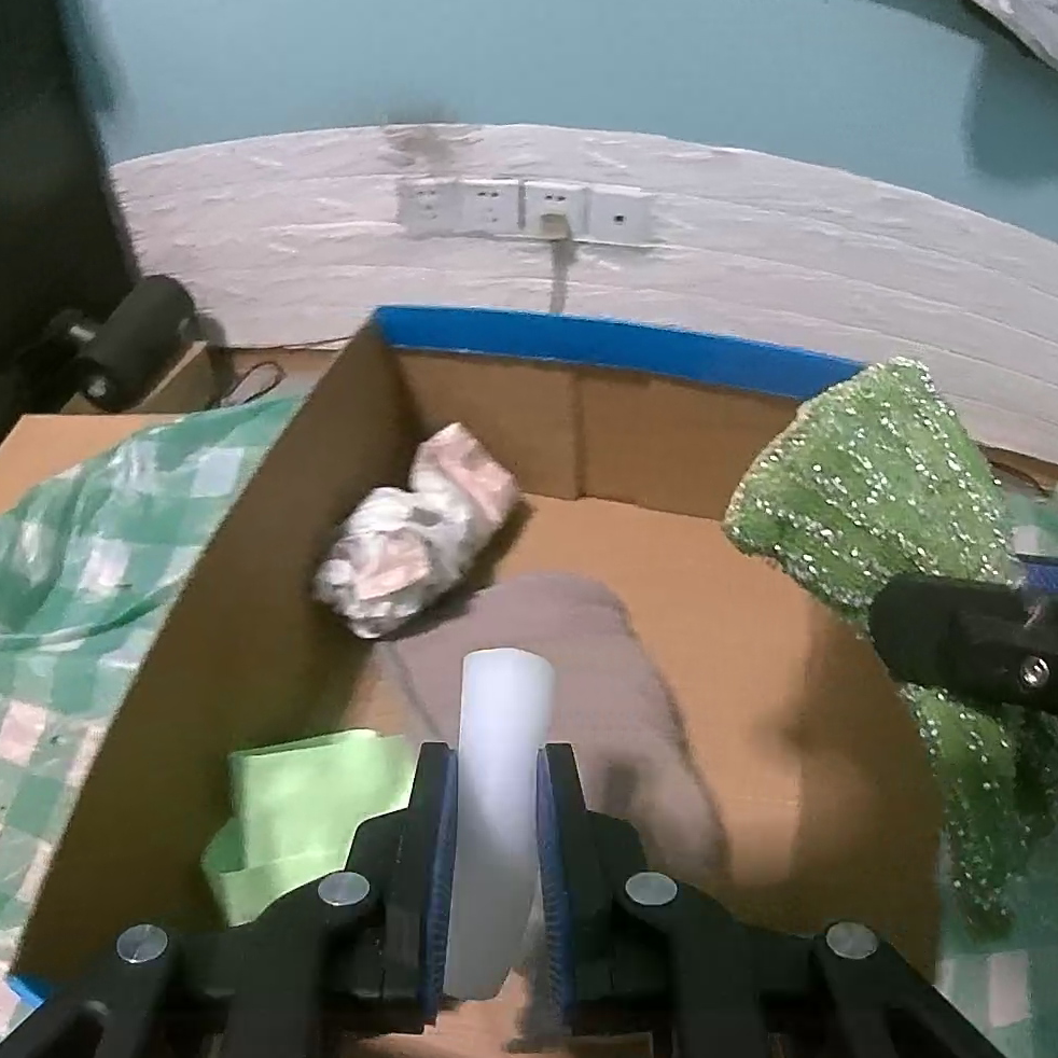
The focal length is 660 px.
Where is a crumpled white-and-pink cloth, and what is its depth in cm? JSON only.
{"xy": [417, 542], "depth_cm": 26.9}
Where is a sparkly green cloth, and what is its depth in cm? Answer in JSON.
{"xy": [884, 500], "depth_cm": 10.4}
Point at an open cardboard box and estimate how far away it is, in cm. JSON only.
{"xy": [235, 554], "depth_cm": 22.2}
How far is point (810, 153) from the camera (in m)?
0.61
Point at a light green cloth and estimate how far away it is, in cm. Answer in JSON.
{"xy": [300, 811], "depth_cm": 23.2}
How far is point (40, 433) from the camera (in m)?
0.41
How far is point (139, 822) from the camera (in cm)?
18.1
